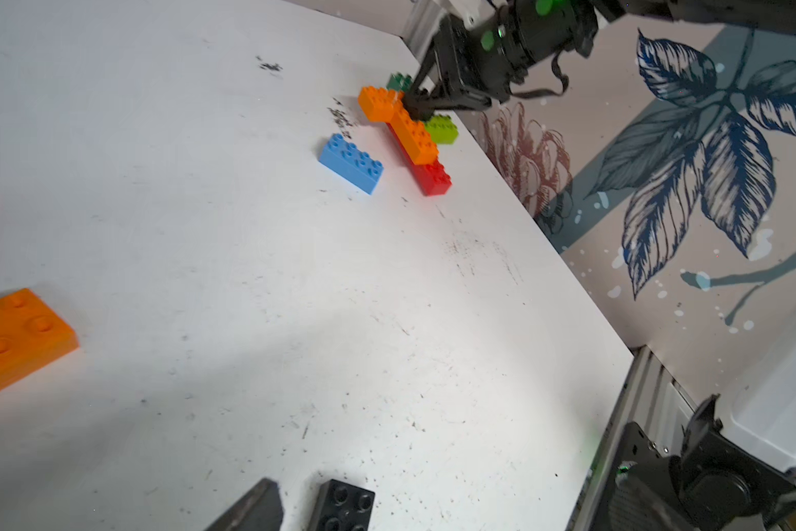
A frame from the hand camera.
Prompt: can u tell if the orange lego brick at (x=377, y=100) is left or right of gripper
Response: Left

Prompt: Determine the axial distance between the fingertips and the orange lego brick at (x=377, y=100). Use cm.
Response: 41.6 centimeters

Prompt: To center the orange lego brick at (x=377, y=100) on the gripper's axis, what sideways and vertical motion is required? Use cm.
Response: 8.2 centimeters left, then 9.8 centimeters up

